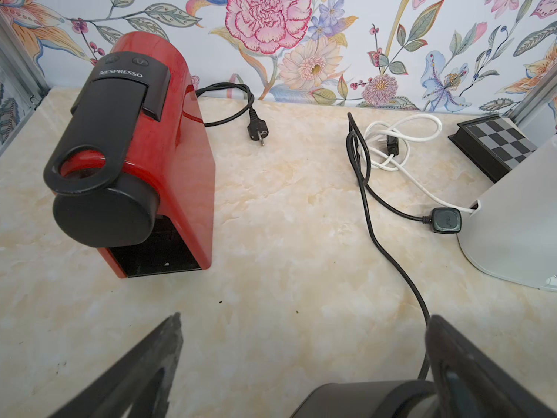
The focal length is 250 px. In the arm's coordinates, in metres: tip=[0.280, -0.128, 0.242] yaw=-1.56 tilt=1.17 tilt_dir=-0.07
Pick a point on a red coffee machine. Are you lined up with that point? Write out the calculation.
Red coffee machine: at (129, 170)
Where the gripper would land if it went straight down: (266, 382)
Gap right in the picture: about -0.119 m
Gap up in the picture: about 0.101 m
Picture right, in the arm's axes = (cos(yaw), sin(yaw)) = (cos(-1.56), sin(-1.56)) = (0.011, -1.000)
Picture up, in the arm's axes = (-sin(yaw), cos(yaw)) = (1.000, 0.011)
Move = gap right * picture right + gap up * picture up = -0.119 * (0.011, -1.000) + 0.101 * (1.000, 0.011) = (0.100, 0.120) m
New position = tip + move = (0.280, -0.128) + (0.100, 0.120) = (0.380, -0.008) m
Distance to move = sqrt(0.100^2 + 0.120^2) = 0.156 m
Lined up (within 0.02 m)? 0.156 >= 0.02, so no
